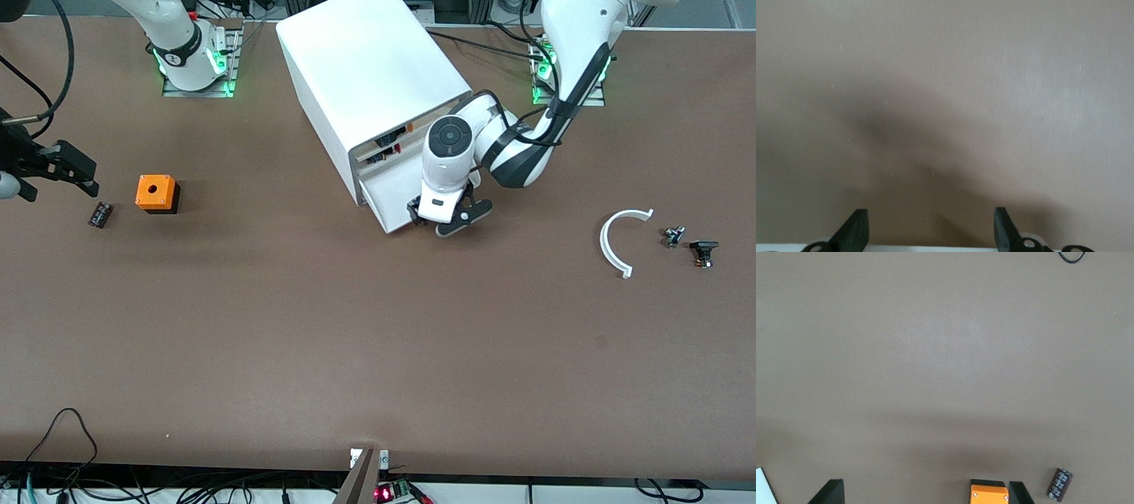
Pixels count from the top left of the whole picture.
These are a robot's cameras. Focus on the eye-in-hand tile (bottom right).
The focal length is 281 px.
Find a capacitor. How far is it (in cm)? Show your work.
Location: (1061, 485)
Endpoints: (1052, 499), (1066, 470)
Size in the image = √((1066 − 1052)² + (499 − 470)²) = 32 px
Physical size ≈ 6.5 cm
Depth = focal length × physical size ÷ size in the image = 281 × 6.5 ÷ 32 = 57.1 cm
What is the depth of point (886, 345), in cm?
58.4
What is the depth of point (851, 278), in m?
0.579
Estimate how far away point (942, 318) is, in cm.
57.7
